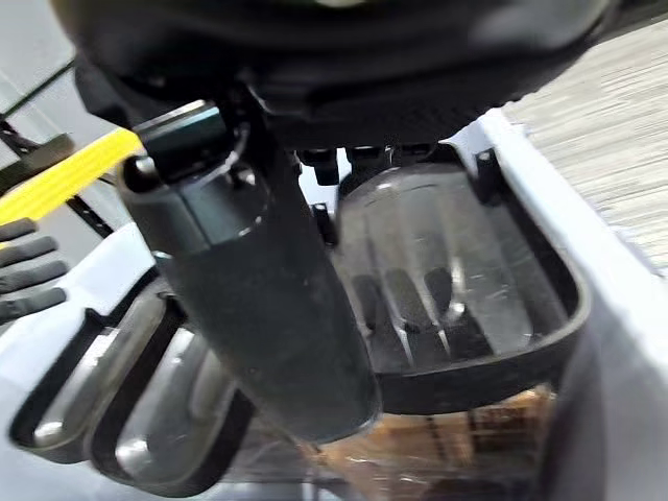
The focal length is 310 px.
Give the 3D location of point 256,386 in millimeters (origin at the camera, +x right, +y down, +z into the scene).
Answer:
(-20, 33, 82)

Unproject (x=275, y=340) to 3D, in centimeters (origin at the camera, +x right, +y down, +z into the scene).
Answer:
(-1.3, 1.9, 7.3)

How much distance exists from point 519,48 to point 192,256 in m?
0.063

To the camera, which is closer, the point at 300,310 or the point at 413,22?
the point at 413,22

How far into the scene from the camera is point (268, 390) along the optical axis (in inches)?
3.23

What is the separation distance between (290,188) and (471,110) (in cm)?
3.8

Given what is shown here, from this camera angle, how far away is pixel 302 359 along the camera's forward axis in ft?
0.255

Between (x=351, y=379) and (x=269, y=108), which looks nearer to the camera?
(x=269, y=108)

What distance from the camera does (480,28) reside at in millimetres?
43

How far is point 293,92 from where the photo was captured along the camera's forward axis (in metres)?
0.055

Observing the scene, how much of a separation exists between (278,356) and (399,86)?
0.062m

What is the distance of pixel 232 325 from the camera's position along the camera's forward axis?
0.229 feet

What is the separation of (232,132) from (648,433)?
0.535 ft

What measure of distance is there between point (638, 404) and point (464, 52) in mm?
145

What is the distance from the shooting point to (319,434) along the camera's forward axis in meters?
0.092

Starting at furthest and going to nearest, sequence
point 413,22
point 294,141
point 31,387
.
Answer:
1. point 31,387
2. point 294,141
3. point 413,22

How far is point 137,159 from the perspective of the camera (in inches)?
2.34

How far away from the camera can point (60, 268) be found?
29.5cm

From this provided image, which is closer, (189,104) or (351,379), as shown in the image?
(189,104)

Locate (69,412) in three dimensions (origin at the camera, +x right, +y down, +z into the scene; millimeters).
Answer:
(-248, 145, 297)

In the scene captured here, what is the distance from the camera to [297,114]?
0.199 ft

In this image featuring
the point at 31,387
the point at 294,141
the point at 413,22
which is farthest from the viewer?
the point at 31,387
